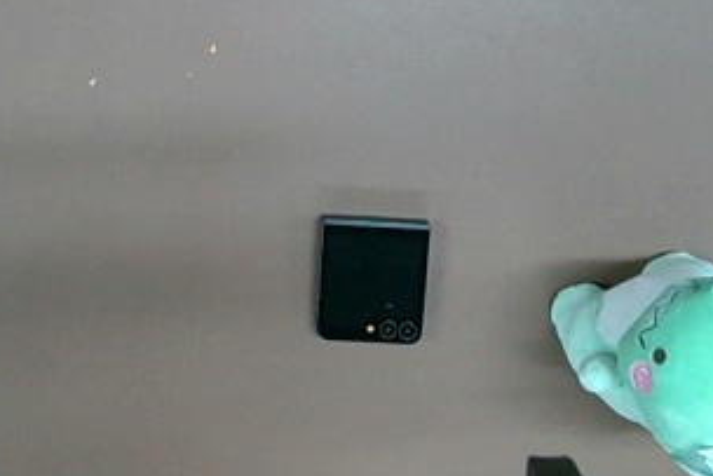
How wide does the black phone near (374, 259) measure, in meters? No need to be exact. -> 0.07 meters
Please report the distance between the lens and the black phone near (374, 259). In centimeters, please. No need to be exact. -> 60 centimeters
